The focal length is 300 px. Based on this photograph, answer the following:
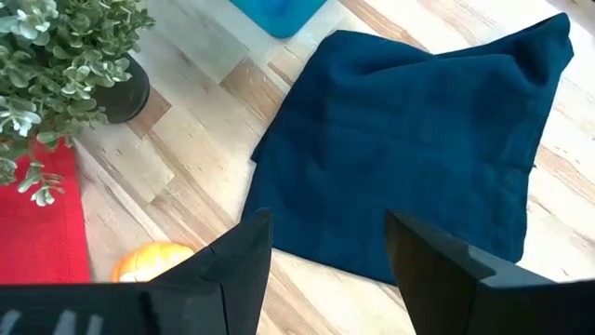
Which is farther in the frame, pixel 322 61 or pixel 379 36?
pixel 379 36

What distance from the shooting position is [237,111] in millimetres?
279

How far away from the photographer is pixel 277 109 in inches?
10.86

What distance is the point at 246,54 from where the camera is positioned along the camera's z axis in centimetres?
28.3

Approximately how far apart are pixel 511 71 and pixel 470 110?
0.04 m

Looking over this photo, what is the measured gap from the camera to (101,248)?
0.28 m

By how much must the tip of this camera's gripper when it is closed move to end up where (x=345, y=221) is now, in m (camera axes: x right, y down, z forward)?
(0.025, 0.027, 0.147)

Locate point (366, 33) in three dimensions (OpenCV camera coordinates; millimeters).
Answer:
(58, -124, 275)

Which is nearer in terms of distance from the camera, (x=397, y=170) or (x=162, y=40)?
(x=397, y=170)

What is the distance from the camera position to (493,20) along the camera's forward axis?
0.27 metres

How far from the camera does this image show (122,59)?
0.16 metres

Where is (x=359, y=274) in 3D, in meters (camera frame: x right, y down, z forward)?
(0.047, 0.088, 0.254)

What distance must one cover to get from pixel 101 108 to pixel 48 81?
2.6 centimetres

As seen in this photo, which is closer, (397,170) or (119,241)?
(397,170)

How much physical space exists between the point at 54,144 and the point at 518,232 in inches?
12.85

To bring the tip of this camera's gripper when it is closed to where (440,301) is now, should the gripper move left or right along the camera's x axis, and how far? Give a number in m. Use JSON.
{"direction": "right", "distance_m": 0.021}

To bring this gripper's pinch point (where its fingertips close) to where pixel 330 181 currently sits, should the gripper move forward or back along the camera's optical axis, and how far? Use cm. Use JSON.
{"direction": "forward", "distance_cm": 14.8}

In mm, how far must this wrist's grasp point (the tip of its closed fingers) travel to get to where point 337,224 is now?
152

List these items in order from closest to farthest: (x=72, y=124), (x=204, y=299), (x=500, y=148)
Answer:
(x=204, y=299), (x=72, y=124), (x=500, y=148)

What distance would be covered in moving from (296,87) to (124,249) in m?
0.21

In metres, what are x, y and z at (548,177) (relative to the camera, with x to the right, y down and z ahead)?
(0.204, 0.007, 0.249)

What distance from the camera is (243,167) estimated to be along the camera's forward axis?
273mm

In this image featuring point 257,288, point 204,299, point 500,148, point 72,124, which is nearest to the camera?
point 204,299

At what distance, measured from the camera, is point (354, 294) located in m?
0.25

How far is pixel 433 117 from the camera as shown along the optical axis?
24.9 cm

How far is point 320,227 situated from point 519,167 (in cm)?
17.2
